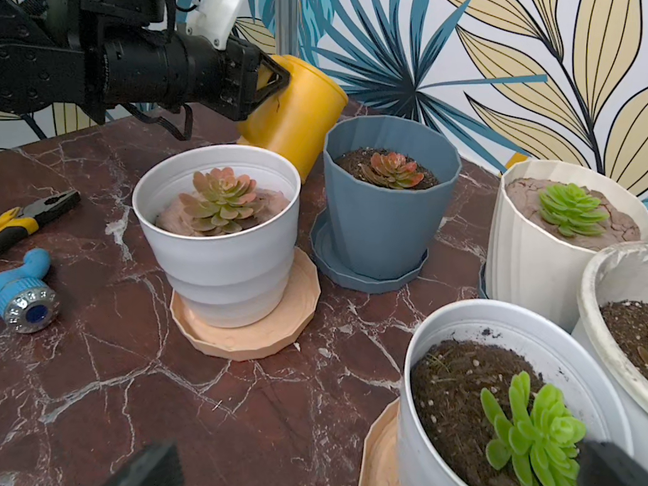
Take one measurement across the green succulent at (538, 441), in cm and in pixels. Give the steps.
Physical span ≈ 5.8 cm
Endpoints: (486, 446), (581, 438)
Span in the image = √((581 − 486)² + (446 − 438)²) = 95 px
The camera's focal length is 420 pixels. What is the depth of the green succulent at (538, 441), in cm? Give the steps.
Depth = focal length × physical span ÷ span in the image = 420 × 5.8 ÷ 95 = 25.6 cm
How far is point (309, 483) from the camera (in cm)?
32.4
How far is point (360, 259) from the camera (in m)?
0.435
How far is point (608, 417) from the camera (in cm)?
25.9
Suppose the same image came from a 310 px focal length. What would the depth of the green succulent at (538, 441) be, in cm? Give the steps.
Depth = focal length × physical span ÷ span in the image = 310 × 5.8 ÷ 95 = 18.9 cm
